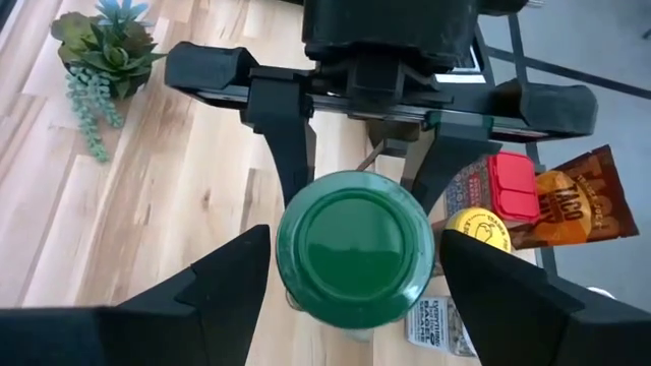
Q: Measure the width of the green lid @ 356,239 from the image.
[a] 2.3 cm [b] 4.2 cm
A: b
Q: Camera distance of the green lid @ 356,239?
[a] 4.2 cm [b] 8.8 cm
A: b
